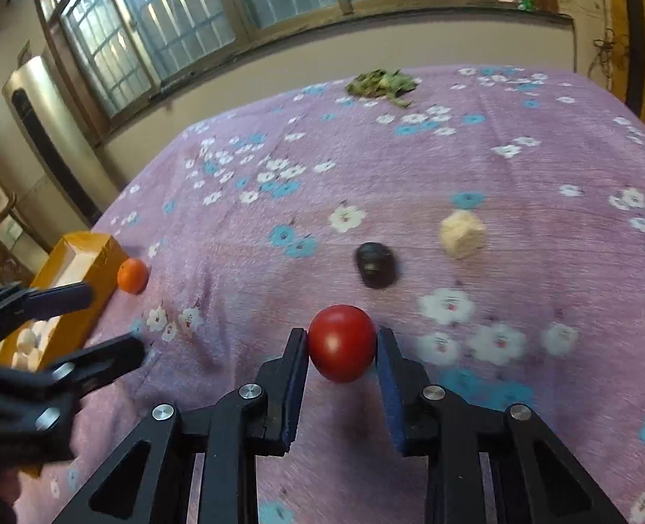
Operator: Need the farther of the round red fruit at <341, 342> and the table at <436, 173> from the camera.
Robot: the table
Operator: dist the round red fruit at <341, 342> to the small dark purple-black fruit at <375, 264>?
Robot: about 5.9 cm
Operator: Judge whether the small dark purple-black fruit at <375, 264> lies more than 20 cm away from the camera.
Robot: no
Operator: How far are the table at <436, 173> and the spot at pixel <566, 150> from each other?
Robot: about 14.1 cm
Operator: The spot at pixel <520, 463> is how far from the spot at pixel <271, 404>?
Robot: about 6.6 cm
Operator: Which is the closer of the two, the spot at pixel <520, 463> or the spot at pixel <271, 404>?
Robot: the spot at pixel <520, 463>
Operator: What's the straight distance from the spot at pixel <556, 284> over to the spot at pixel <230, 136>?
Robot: about 47.9 cm
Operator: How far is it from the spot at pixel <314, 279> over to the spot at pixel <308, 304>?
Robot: about 1.8 cm
